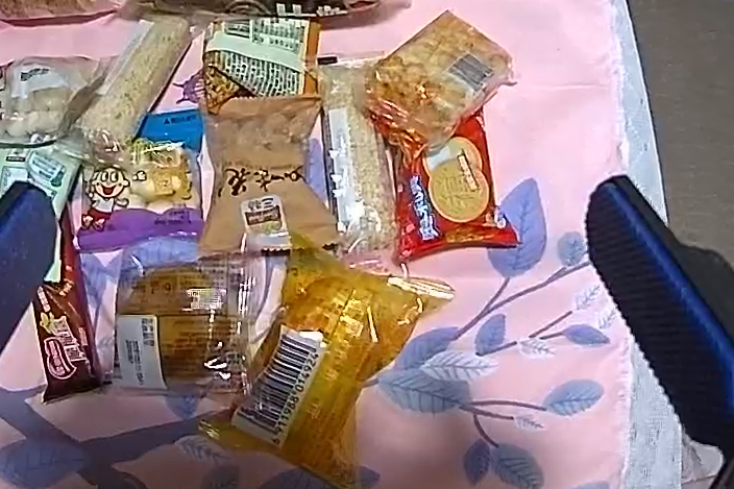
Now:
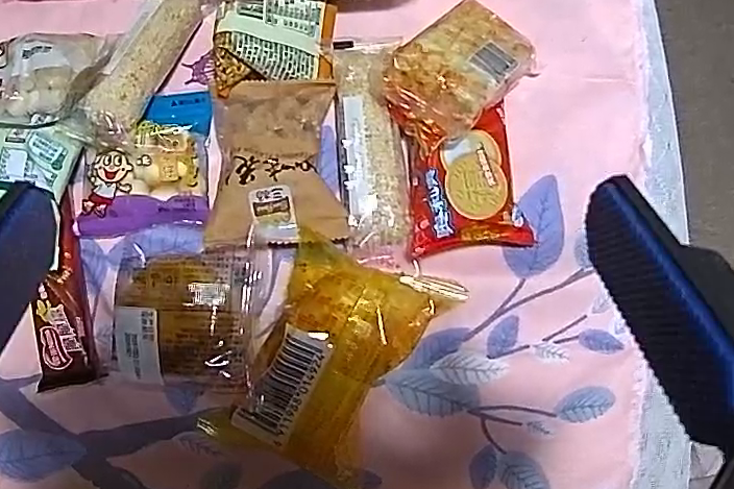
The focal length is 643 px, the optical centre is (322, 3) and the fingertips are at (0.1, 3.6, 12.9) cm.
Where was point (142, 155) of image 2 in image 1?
[137, 171]
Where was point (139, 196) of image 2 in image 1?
[135, 210]
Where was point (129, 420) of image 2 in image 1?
[132, 426]
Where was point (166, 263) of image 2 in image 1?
[163, 271]
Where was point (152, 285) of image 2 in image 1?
[151, 292]
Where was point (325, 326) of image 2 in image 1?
[318, 326]
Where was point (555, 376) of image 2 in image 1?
[542, 371]
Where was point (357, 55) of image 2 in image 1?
[340, 70]
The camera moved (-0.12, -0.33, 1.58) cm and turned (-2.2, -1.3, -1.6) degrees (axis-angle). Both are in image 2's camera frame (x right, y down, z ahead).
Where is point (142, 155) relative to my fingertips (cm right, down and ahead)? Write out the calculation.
Match in image 1: (137, 171)
Lens distortion: too large to triangulate
Depth ≈ 29.7 cm
Right of the camera ≈ -8.8 cm
Down from the camera ≈ 7.4 cm
Offset = (right, down, depth) - fingertips = (-8.8, 7.4, 29.7) - (0.1, 3.6, 12.9) = (-8.9, 3.8, 16.8) cm
Between the fingers? no
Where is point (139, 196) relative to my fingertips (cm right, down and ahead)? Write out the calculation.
Match in image 1: (135, 210)
Lens distortion: too large to triangulate
Depth ≈ 28.3 cm
Right of the camera ≈ -8.6 cm
Down from the camera ≈ 9.1 cm
Offset = (right, down, depth) - fingertips = (-8.6, 9.1, 28.3) - (0.1, 3.6, 12.9) = (-8.7, 5.5, 15.4) cm
Between the fingers? no
